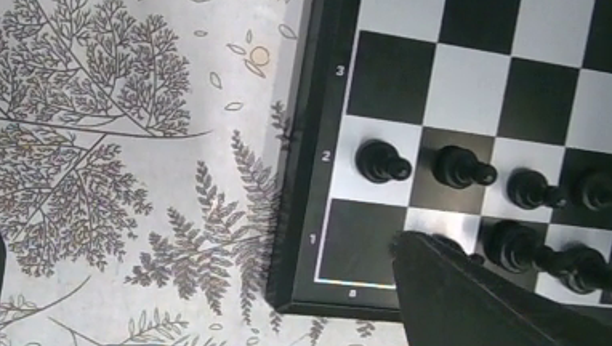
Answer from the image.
Q1. In the actual world, point x=218, y=56 is how far from point x=130, y=178? Measure in mm. Leave out the unit.
A1. 56

Q2. What depth does the camera see point x=130, y=178 at? Measure in mm. Leave out the unit.
A2. 252

Q3. Q: distance between point x=460, y=122 and point x=50, y=20? Measure in mm. Leave out the unit.
A3. 158

Q4. How far is point x=128, y=305 from point x=354, y=229? Measure in mm. Leave out the unit.
A4. 91

Q5. Which one is less deep in the scene, point x=587, y=106 or point x=50, y=20?
A5. point x=50, y=20

Q6. How far is point x=460, y=122 from me, looking through this camera? Measure in mm. Leave out the unit.
A6. 274

Q7. Depth reading at point x=218, y=56? Measure in mm. Leave out the unit.
A7. 256

